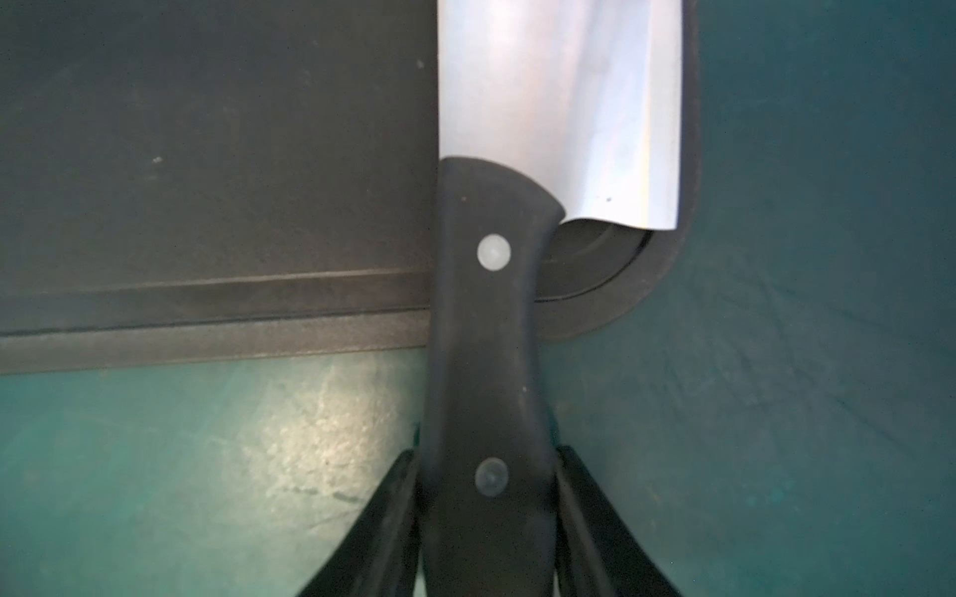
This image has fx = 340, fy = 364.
> How far above or below the gripper's pointing line is the cleaver seen at (559, 104) in the wrist camera image? A rough figure will do.
up 4in
> The cleaver seen at (559, 104) on the left side of the tool? Return a boolean.
false
> depth from camera for the cleaver seen at (559, 104)
A rough figure will do.
3in
